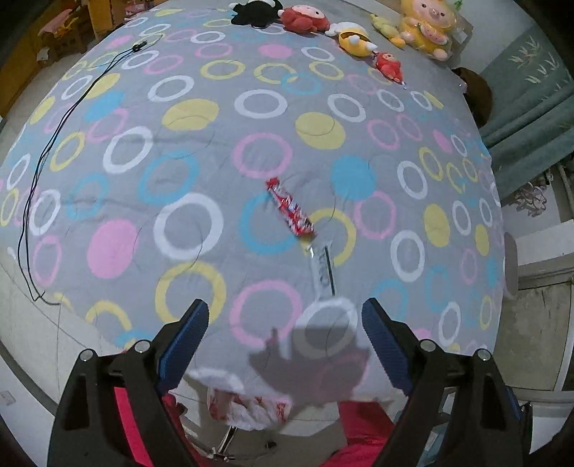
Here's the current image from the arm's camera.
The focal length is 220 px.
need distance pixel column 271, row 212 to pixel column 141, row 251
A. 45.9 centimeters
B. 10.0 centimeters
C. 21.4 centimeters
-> C. 21.4 centimeters
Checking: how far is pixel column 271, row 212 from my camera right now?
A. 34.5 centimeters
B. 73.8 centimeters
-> A. 34.5 centimeters
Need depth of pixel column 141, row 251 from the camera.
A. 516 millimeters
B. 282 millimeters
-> B. 282 millimeters
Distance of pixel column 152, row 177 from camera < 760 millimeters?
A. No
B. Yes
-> B. Yes
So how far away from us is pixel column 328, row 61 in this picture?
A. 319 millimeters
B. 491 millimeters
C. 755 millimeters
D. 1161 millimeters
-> B. 491 millimeters
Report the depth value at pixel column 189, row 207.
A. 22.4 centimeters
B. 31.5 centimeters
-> B. 31.5 centimeters
